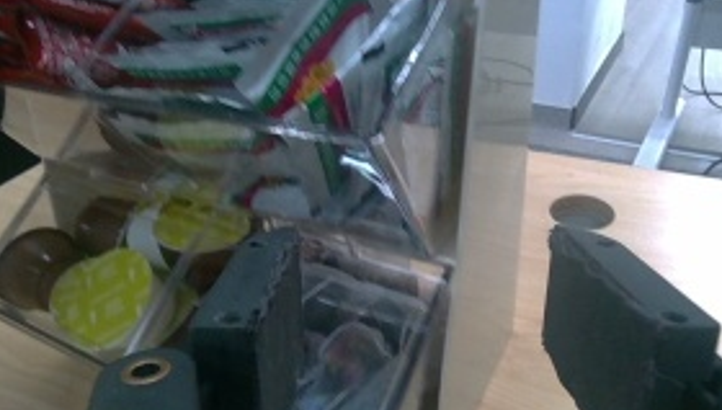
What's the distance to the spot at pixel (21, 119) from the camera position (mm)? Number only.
312

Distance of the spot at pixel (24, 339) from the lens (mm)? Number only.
394

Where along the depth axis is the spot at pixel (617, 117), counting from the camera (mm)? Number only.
1881

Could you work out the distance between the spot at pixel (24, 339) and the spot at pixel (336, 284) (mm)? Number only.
260

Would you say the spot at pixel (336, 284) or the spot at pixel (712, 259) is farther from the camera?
spot at pixel (712, 259)

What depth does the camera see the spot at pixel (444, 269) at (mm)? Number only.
222

